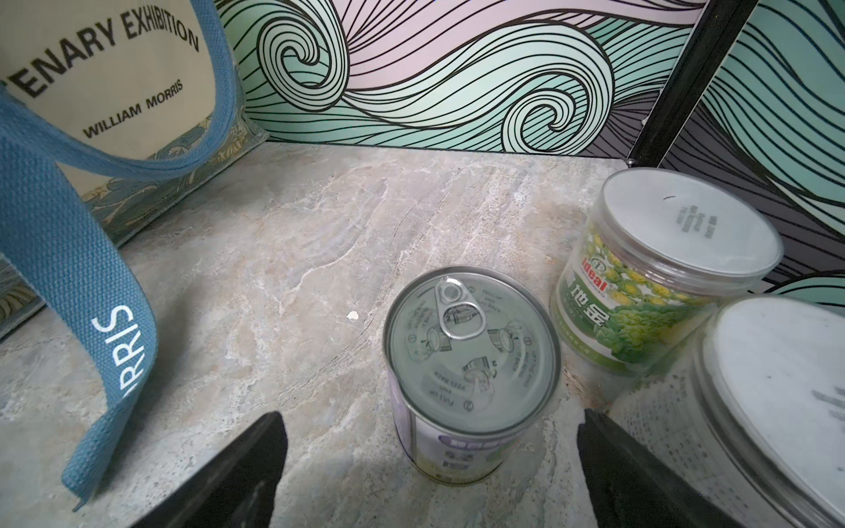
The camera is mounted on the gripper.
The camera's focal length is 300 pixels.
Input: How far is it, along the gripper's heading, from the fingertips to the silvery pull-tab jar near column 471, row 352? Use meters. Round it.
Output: 0.03 meters
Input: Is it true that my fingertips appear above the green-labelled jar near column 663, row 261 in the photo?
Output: no
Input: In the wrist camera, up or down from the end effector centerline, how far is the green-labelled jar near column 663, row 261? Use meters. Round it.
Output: up 0.02 meters
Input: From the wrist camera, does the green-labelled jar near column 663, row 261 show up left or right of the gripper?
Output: right
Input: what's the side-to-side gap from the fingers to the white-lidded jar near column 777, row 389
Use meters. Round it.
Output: right 0.12 meters
